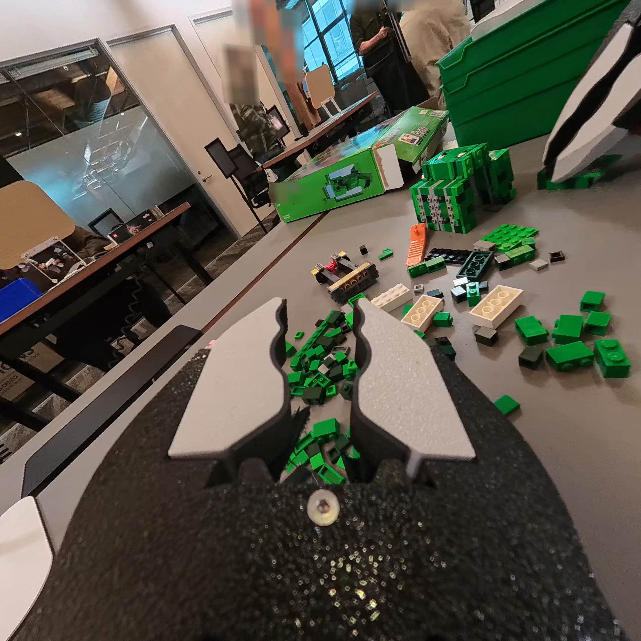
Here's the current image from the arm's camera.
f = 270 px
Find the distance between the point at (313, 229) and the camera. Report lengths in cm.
Depth: 51 centimetres.
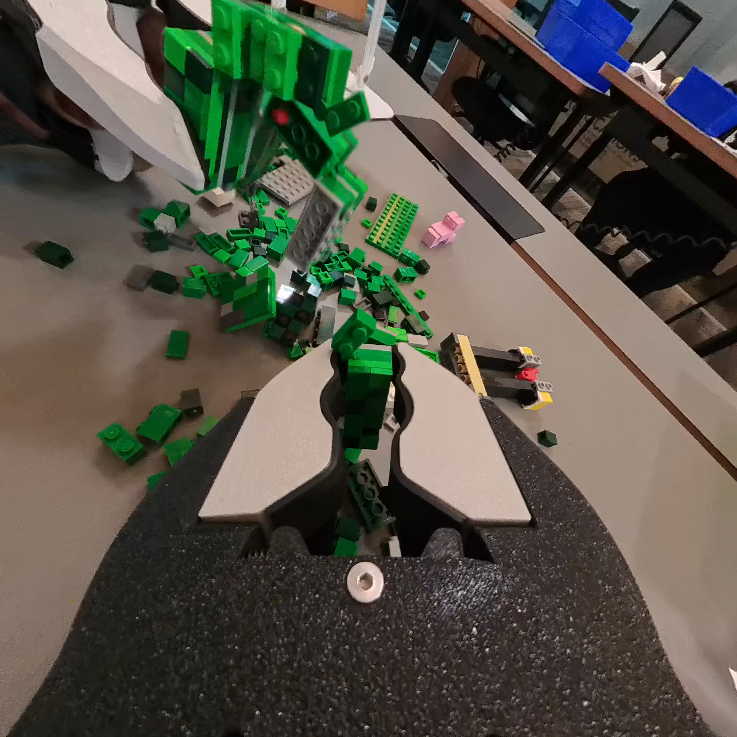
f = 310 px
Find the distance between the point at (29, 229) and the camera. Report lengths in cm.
Depth: 17 centimetres.
